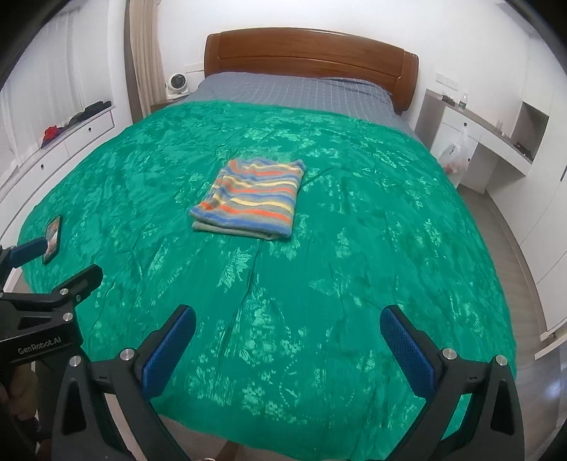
Checking pixel [273, 388] against the plastic bag @ [455, 154], the one with less depth is pixel [273, 388].
Pixel [308, 350] lies at roughly 26.3 centimeters from the camera.
The camera depth at pixel [328, 173] is 54.1 centimeters.
The camera depth at pixel [160, 300] is 29.3 centimeters.
